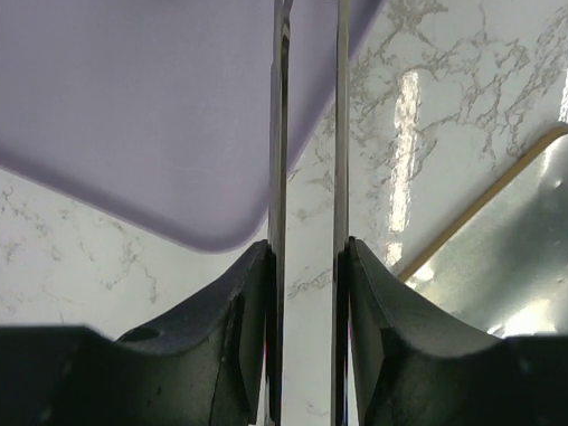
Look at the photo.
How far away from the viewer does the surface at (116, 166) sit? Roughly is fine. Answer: 277 mm
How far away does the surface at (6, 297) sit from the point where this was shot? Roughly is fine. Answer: 322 mm
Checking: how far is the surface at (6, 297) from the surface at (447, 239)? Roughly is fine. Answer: 312 mm
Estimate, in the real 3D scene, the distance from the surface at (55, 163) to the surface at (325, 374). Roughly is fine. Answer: 247 mm
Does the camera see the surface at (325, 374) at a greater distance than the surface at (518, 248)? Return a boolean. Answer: true
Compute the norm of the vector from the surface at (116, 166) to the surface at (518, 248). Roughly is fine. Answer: 276 mm
